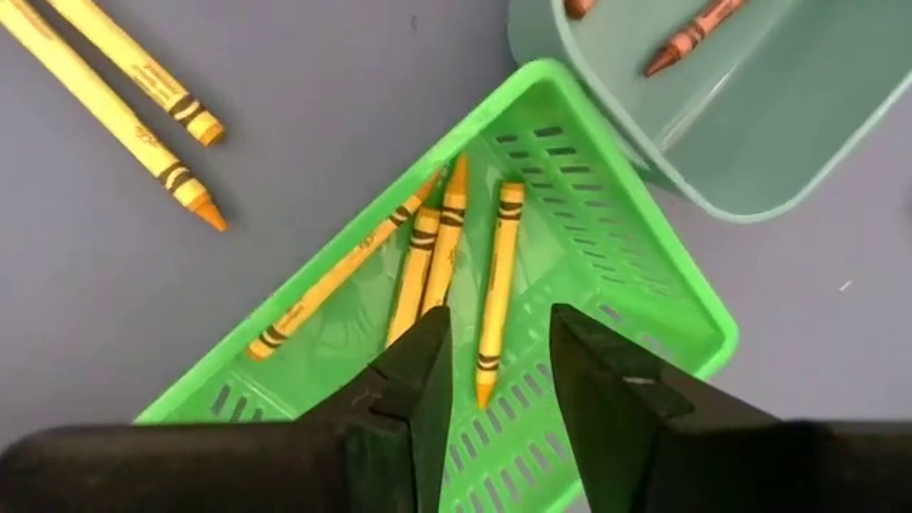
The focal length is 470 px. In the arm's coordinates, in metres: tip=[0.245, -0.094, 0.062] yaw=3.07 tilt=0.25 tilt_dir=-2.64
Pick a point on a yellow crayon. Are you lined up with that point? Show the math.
Yellow crayon: at (118, 37)
Where the gripper would land: (451, 270)
Error right in the picture: about -0.094 m
Error up in the picture: about 0.073 m
Picture right, in the arm's axes = (cos(yaw), sin(yaw)) = (cos(3.07), sin(3.07)) = (-0.997, 0.072)
Picture up, in the arm's axes = (-sin(yaw), cos(yaw)) = (-0.072, -0.997)
Move = error right * picture right + error up * picture up = -0.094 * (-0.997, 0.072) + 0.073 * (-0.072, -0.997) = (0.088, -0.080) m
Goal = tip + move = (0.245, -0.094) + (0.088, -0.080) = (0.333, -0.174) m
Length of the move = sqrt(0.088^2 + (-0.080)^2) = 0.119 m
Lined up (within 0.02 m)? 0.119 >= 0.02, so no
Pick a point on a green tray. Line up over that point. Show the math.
Green tray: at (603, 261)
Where the gripper would land: (451, 270)
Error right in the picture: about 0.057 m
Error up in the picture: about 0.002 m
Picture right, in the arm's axes = (cos(yaw), sin(yaw)) = (cos(3.07), sin(3.07)) = (-0.997, 0.072)
Picture up, in the arm's axes = (-sin(yaw), cos(yaw)) = (-0.072, -0.997)
Move = error right * picture right + error up * picture up = 0.057 * (-0.997, 0.072) + 0.002 * (-0.072, -0.997) = (-0.057, 0.002) m
Goal = tip + move = (0.245, -0.094) + (-0.057, 0.002) = (0.188, -0.092) m
Length of the move = sqrt((-0.057)^2 + 0.002^2) = 0.057 m
Lined up before the move (within 0.02 m)? 0.057 >= 0.02, so no
